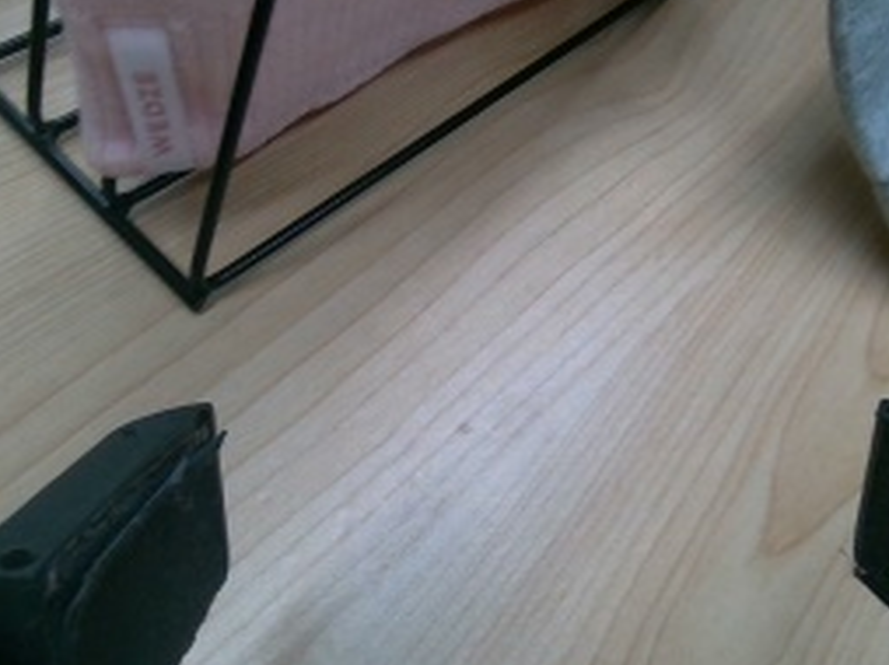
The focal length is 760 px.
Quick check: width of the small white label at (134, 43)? Around 0.011 m, I'd say.
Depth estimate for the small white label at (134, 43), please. Roughly 0.138 m.
